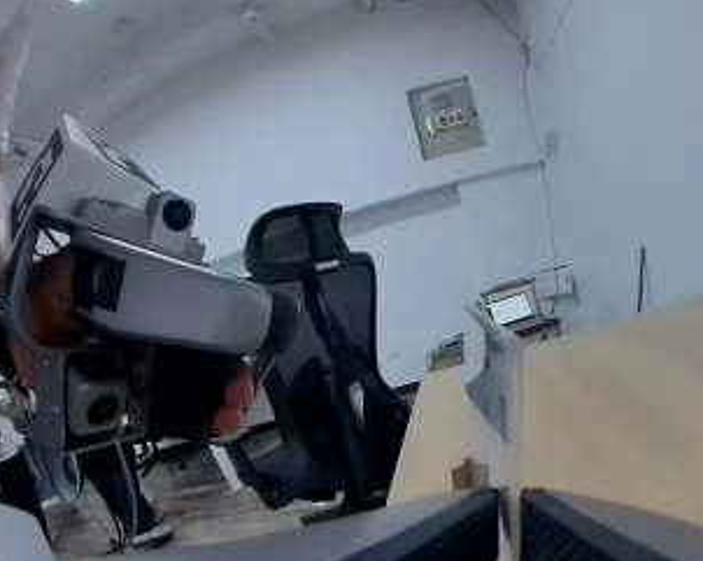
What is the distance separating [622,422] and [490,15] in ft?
9.58

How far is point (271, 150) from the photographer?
8.882 ft

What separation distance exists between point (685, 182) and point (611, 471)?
4.116 ft

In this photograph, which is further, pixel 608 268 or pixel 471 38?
pixel 471 38

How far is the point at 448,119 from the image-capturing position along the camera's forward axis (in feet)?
7.57

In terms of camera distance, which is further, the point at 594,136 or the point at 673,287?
the point at 594,136

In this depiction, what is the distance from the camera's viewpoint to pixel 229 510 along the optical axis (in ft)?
6.01

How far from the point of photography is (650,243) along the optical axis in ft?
3.69

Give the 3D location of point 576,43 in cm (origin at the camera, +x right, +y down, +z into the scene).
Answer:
(96.7, -123.6, 134.8)

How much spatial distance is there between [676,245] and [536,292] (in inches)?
42.59

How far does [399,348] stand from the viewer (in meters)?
2.59

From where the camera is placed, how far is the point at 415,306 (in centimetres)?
252.7

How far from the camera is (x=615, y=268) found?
1.51 m

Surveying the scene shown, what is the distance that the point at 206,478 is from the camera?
2372 mm

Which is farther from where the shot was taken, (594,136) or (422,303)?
(422,303)

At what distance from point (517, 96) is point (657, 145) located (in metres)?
1.43

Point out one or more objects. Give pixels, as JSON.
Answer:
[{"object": "card", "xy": [494, 375]}]

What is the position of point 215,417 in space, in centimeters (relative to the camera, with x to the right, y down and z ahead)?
(-7.5, 6.9, 18.9)
